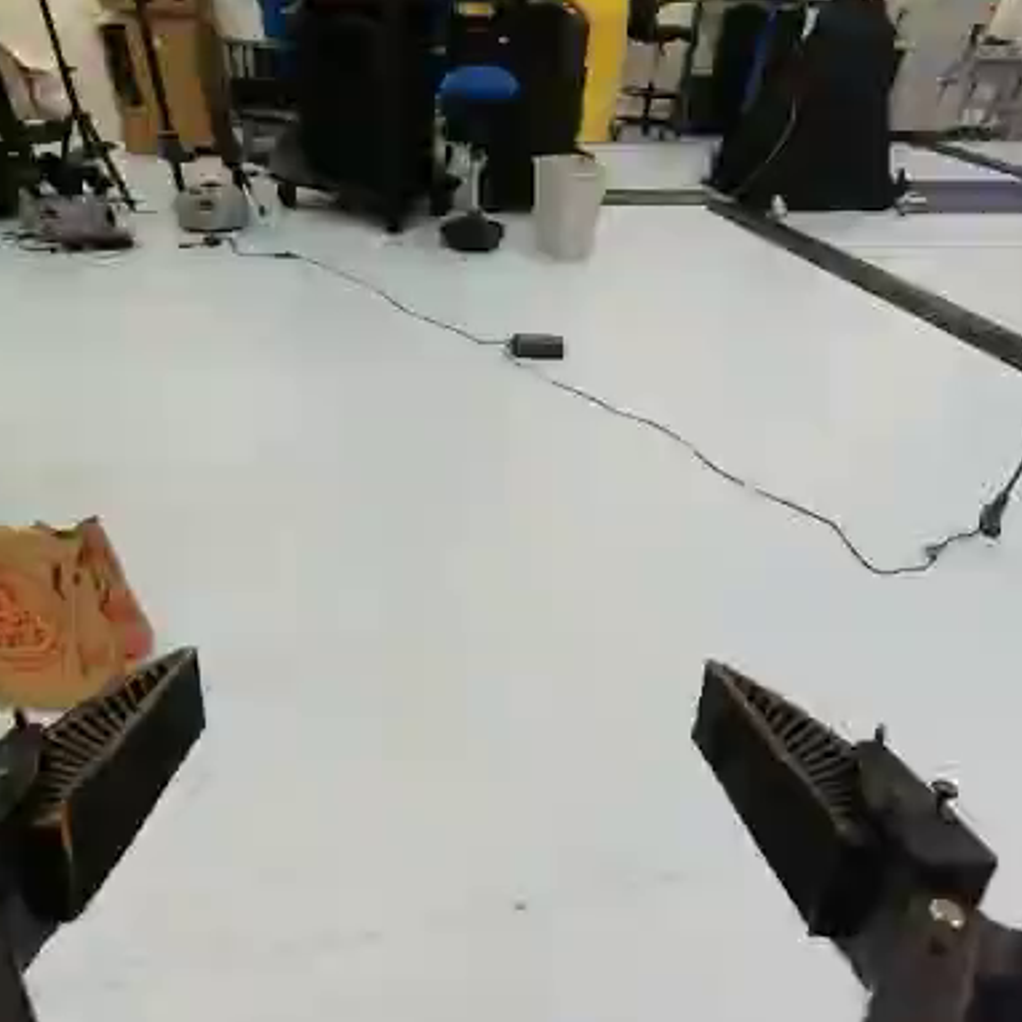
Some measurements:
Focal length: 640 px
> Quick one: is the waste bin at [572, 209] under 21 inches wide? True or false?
true
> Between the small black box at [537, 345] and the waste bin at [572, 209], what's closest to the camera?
small black box
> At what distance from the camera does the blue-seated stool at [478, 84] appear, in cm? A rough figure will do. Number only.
238
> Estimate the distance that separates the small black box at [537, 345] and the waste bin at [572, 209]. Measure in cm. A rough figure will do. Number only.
103
